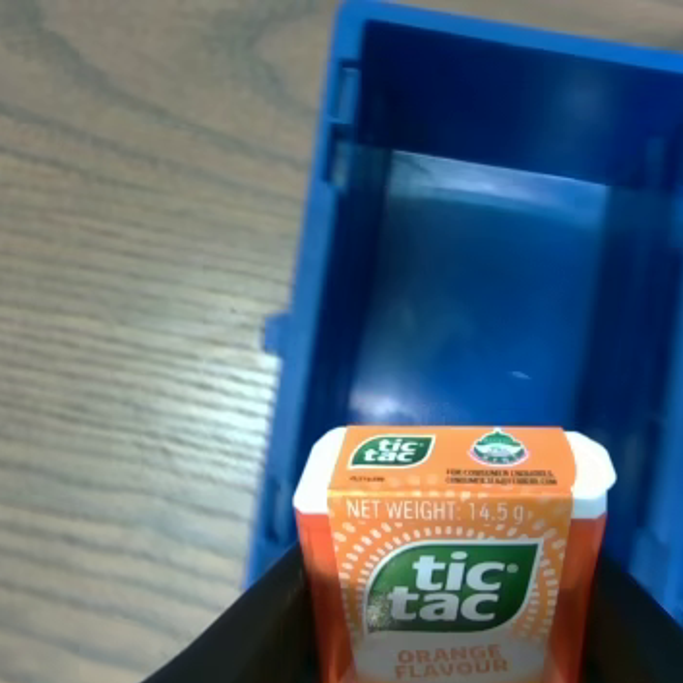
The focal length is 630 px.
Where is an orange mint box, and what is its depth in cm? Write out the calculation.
Pixel: (453, 513)
Edges: (304, 561), (594, 561)
Apparent size = 594 - 304 = 290 px
Actual size ≈ 3.3 cm
Depth = focal length * actual size / apparent size = 630 * 3.3 / 290 = 7.2 cm
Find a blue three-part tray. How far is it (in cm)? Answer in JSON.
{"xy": [672, 254], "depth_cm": 15.9}
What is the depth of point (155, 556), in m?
0.23
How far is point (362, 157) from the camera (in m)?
0.17
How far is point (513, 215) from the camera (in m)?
0.23
